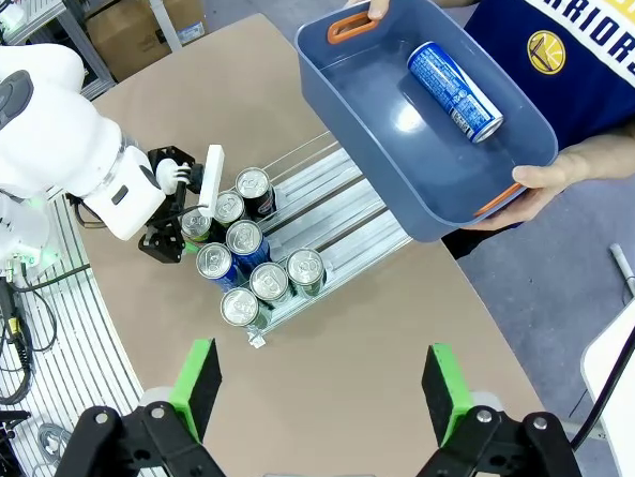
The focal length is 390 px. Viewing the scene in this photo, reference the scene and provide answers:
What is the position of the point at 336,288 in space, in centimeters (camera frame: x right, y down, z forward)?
(3.3, 8.5, 65.1)

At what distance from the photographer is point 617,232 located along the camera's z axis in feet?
5.273

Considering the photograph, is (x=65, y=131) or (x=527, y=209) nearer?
(x=65, y=131)

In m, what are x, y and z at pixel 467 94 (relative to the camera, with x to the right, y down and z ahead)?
(0.184, -0.177, 0.430)

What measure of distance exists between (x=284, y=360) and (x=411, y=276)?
0.261 m

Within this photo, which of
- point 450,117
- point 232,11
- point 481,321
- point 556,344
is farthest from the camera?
point 232,11

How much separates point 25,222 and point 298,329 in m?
0.701

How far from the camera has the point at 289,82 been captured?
0.778 m

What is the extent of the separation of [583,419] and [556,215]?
990 millimetres

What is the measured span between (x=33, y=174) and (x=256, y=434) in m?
0.512

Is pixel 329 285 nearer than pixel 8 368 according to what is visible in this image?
Yes

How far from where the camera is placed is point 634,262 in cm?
156.3

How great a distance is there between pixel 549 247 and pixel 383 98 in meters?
1.513

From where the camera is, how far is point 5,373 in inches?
28.26

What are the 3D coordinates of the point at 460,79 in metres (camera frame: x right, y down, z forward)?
(0.179, -0.198, 0.433)

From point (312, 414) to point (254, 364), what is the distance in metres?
0.127

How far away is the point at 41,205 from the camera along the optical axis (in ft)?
2.771

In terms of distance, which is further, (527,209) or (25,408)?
(25,408)

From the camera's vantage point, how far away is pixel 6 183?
0.288 metres

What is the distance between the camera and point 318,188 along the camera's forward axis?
27.51 inches

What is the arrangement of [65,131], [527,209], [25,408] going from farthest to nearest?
1. [25,408]
2. [527,209]
3. [65,131]

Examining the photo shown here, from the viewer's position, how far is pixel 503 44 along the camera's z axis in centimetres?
50.2

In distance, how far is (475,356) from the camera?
2.011ft
